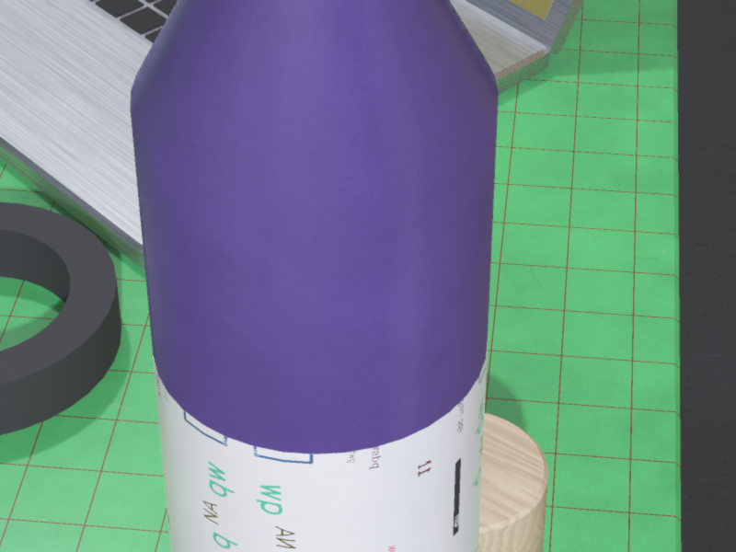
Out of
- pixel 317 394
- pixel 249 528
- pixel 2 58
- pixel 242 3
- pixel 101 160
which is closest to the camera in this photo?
pixel 242 3

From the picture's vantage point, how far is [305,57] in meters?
0.448

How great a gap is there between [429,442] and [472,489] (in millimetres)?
40

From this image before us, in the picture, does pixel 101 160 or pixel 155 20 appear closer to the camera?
pixel 101 160

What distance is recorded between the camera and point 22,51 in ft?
2.977

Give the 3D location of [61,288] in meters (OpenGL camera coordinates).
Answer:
(-0.118, -0.005, -0.787)

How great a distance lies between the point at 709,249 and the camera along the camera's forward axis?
208.8 centimetres

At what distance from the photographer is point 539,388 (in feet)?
2.464

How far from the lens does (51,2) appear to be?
3.082 ft

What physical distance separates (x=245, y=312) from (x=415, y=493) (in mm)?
76

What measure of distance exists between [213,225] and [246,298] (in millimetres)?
20

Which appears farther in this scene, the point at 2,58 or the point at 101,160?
the point at 2,58

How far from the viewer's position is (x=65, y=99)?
0.878 m

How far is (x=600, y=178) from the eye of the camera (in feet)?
2.795

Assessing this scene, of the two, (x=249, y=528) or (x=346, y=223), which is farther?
(x=249, y=528)

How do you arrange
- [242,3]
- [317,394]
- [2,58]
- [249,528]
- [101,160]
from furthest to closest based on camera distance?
1. [2,58]
2. [101,160]
3. [249,528]
4. [317,394]
5. [242,3]

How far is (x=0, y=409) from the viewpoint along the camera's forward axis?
28.57 inches

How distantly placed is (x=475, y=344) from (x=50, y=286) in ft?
1.046

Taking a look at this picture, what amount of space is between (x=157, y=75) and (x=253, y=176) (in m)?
0.037

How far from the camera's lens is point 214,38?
455 millimetres

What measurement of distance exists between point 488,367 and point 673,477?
0.085 meters

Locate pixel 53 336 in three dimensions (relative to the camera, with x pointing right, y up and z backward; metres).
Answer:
(-0.114, -0.022, -0.738)

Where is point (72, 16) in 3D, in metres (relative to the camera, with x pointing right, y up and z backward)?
(-0.135, 0.118, -0.930)
